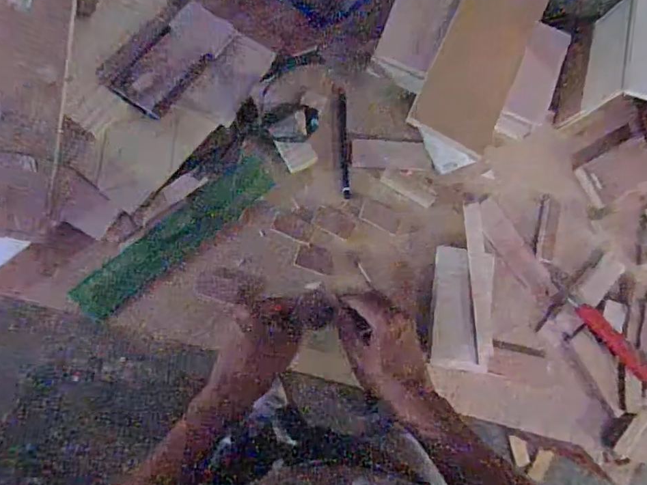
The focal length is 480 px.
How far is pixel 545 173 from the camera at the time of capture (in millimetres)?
592

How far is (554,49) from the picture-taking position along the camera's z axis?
1.825 feet

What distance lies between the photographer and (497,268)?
564 mm

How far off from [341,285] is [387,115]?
0.21 meters

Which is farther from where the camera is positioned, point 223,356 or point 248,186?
point 248,186

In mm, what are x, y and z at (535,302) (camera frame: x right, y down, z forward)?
(254, 72, 573)

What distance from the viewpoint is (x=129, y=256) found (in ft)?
1.71

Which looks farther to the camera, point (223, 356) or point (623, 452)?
point (623, 452)

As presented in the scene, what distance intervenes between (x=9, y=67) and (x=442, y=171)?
0.47 m

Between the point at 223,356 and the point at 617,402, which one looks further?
the point at 617,402

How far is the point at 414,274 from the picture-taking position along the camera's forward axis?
22.14 inches

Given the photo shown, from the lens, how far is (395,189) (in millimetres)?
580

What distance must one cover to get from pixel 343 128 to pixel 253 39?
14.4 centimetres

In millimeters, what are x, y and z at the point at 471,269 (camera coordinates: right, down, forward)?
(172, 31, 560)

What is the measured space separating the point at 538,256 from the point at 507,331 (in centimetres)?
10.2

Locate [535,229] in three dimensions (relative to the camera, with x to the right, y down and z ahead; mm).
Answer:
(262, -17, 588)

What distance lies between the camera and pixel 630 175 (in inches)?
23.79

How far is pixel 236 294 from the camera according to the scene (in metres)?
0.53

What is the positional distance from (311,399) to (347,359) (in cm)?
5.7

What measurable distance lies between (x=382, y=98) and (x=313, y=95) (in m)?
0.09

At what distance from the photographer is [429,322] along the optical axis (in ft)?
1.81
